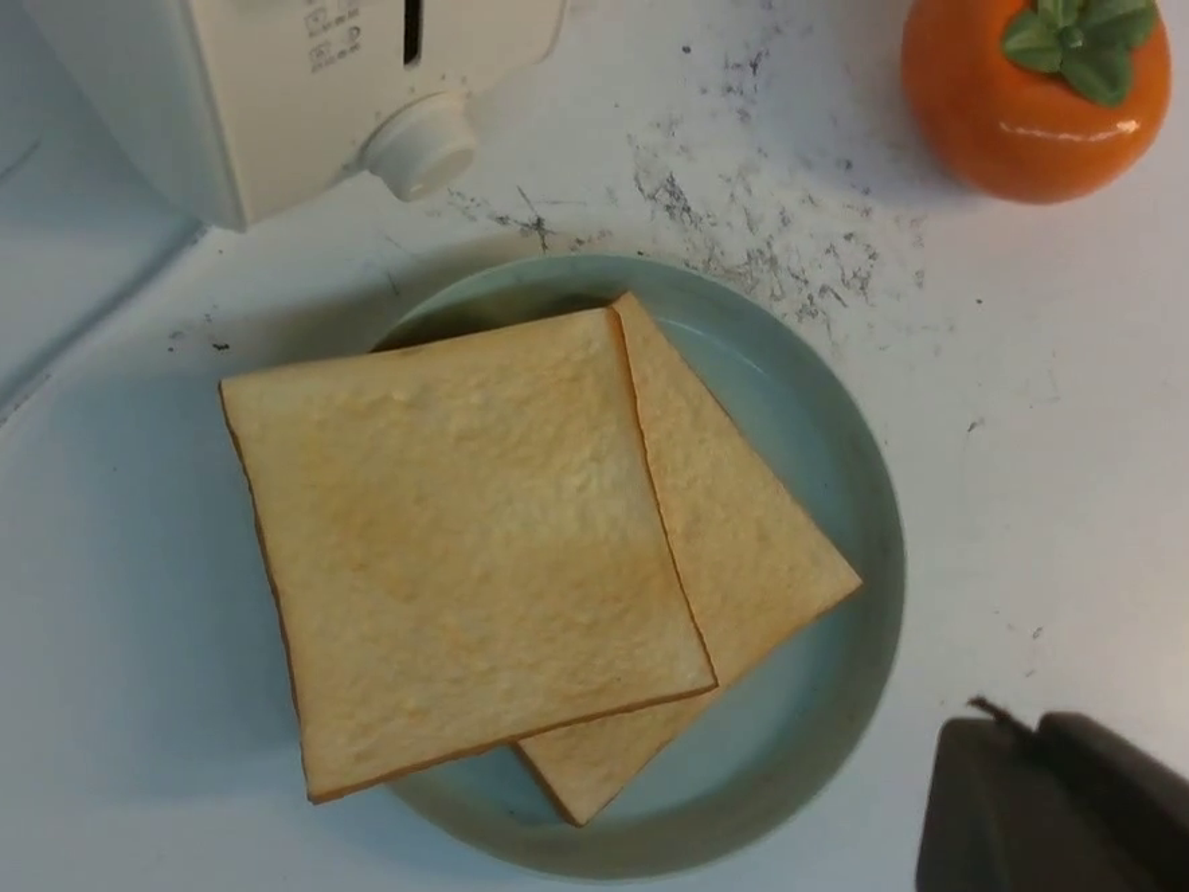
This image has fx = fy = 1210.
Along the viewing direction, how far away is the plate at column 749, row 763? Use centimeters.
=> 37.2 cm
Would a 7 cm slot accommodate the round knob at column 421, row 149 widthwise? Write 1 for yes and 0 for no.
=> 1
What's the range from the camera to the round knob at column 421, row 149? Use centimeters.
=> 32.8 cm
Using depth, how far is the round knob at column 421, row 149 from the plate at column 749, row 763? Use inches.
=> 8.1 in
